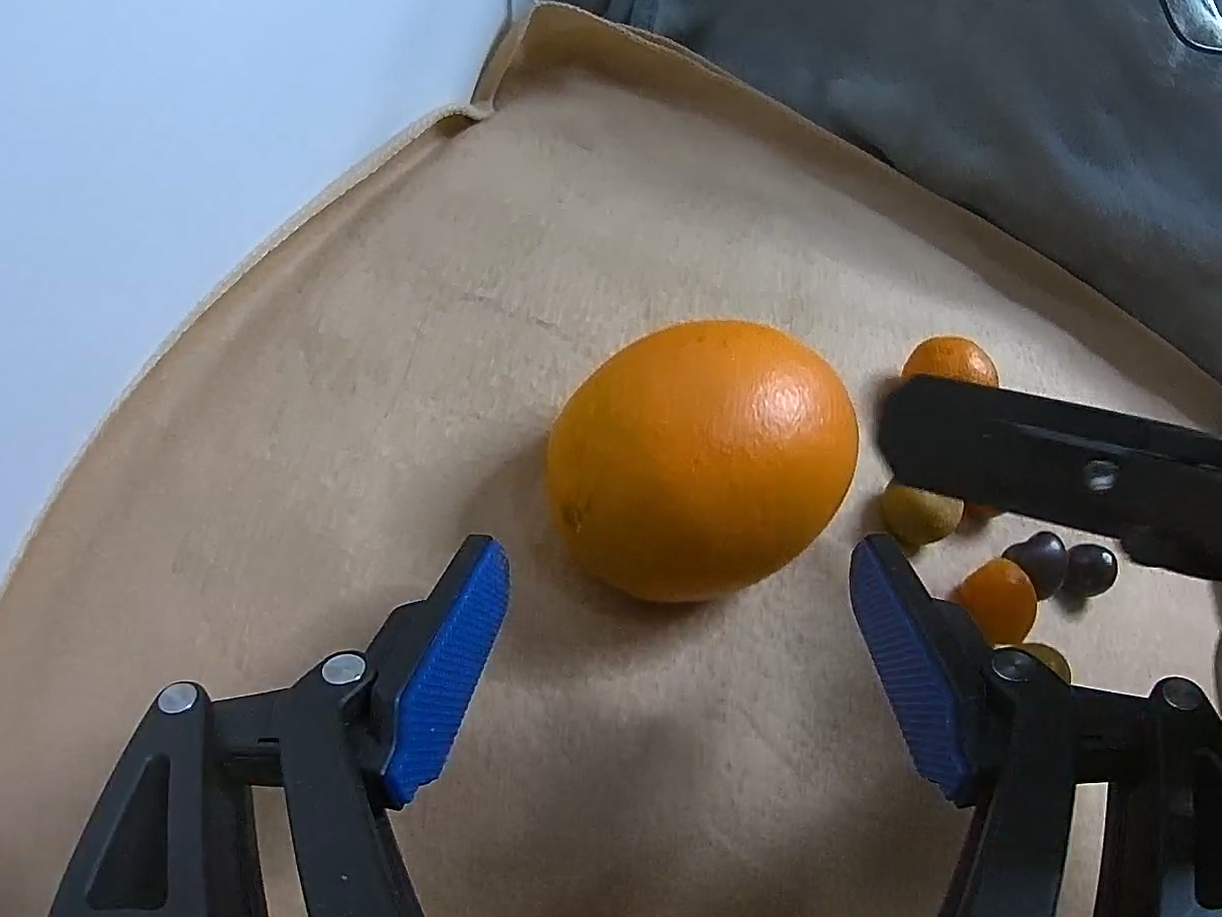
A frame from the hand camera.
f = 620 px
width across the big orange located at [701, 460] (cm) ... 7
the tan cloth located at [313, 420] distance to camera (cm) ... 14
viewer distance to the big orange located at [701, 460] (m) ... 0.12
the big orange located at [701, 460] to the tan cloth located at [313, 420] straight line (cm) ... 10
